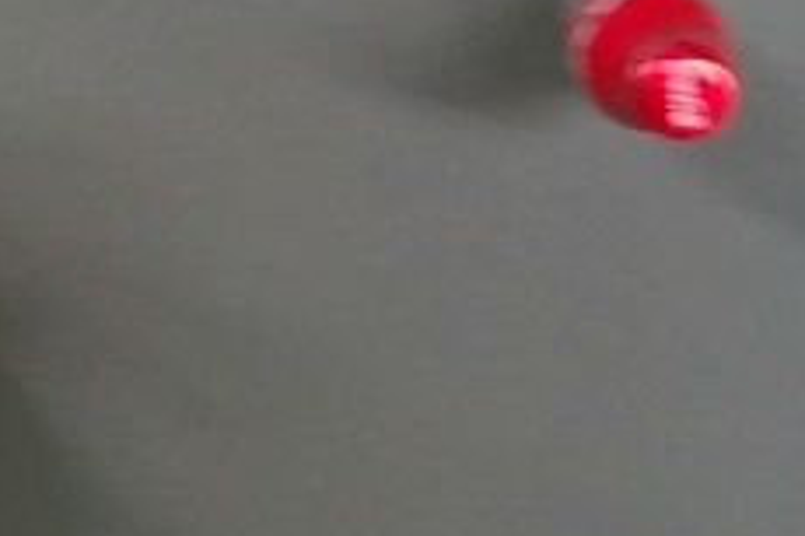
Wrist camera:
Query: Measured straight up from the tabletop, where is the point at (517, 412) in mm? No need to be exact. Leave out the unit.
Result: 0
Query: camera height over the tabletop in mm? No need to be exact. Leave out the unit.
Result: 581
